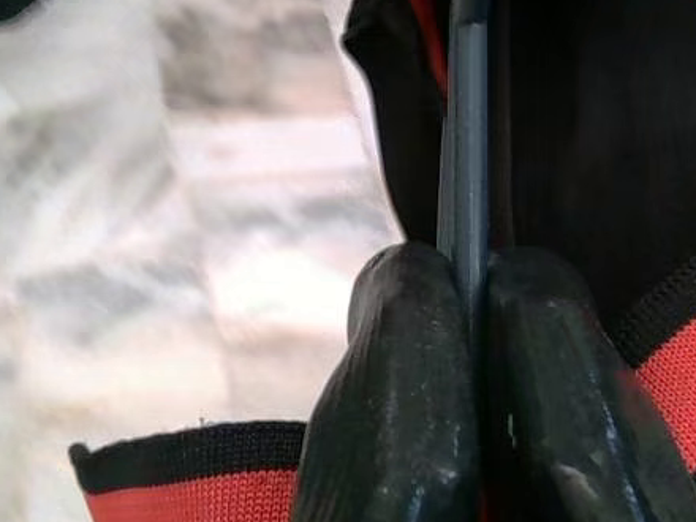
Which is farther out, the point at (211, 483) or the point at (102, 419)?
the point at (102, 419)

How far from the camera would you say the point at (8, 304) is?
98.2 centimetres

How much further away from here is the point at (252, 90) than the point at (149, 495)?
103.4 centimetres

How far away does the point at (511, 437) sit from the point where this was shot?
6.1 centimetres

